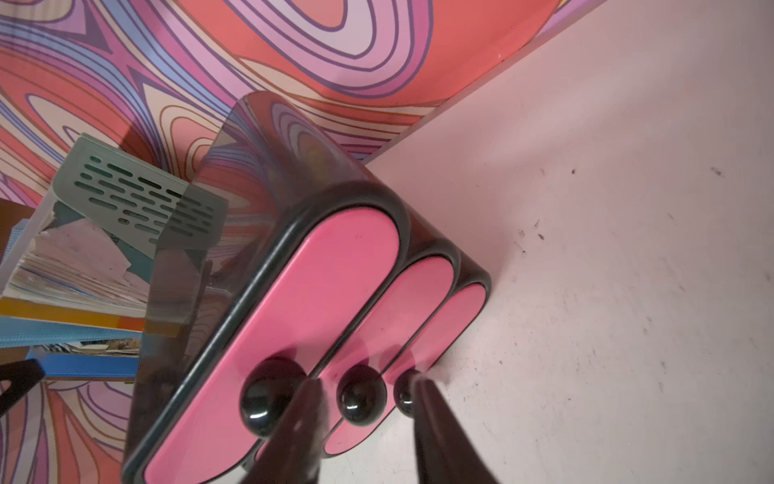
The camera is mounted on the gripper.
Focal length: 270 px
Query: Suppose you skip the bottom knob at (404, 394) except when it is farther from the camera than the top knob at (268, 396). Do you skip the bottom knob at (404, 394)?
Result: no
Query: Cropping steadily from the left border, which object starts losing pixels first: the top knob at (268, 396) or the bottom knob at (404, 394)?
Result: the top knob
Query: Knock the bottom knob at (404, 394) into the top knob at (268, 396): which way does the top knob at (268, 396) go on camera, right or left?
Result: left
